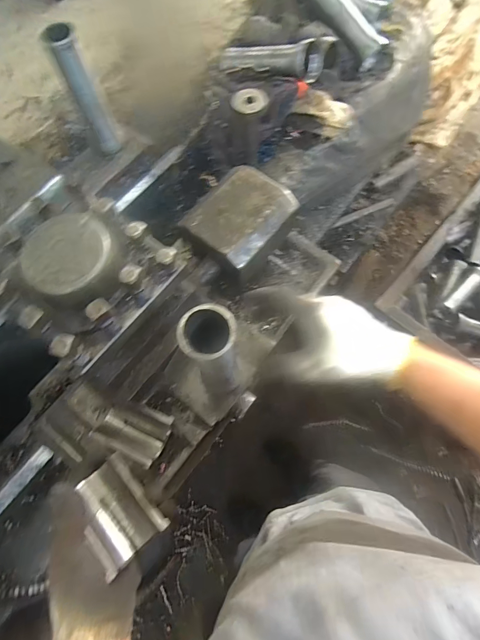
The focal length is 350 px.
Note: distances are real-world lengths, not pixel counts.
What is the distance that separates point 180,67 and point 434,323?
180.6cm

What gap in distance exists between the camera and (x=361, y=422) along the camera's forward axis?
1.334m

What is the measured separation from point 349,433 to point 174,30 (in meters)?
2.171

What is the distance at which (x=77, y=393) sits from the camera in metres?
0.514

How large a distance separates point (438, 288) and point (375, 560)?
35.05 inches

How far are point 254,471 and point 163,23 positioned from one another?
2273 millimetres

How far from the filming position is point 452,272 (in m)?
0.990

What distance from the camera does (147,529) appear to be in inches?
14.11

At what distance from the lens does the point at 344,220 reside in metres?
0.959

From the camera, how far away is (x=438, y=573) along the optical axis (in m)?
0.229

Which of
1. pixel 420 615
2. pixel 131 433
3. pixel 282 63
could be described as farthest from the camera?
pixel 282 63

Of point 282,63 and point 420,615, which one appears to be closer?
point 420,615

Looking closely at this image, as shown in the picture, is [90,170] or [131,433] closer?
[131,433]

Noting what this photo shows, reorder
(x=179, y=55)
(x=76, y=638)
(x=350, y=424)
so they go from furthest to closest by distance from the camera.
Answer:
(x=179, y=55) → (x=350, y=424) → (x=76, y=638)

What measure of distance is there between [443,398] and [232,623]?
0.265 m

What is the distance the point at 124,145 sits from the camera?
0.657m

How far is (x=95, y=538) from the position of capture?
321mm

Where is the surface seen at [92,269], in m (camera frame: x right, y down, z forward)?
(-0.135, -0.046, 0.325)

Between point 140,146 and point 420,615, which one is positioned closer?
point 420,615

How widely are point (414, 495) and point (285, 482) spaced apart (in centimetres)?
44.4

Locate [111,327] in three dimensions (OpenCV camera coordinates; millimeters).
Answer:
(-128, 7, 354)

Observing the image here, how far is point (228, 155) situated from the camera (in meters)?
0.665

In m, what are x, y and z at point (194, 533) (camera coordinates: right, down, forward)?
(-0.155, 0.723, 1.196)
